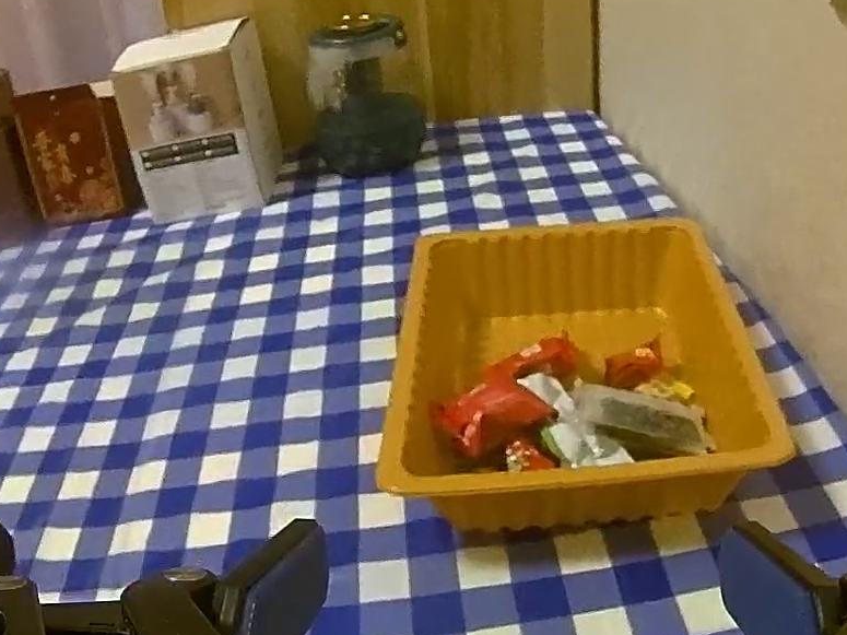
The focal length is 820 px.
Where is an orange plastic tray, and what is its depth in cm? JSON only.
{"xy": [609, 285], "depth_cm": 63.0}
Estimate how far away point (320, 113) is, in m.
0.85
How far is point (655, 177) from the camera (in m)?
0.85
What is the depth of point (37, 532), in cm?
46.8
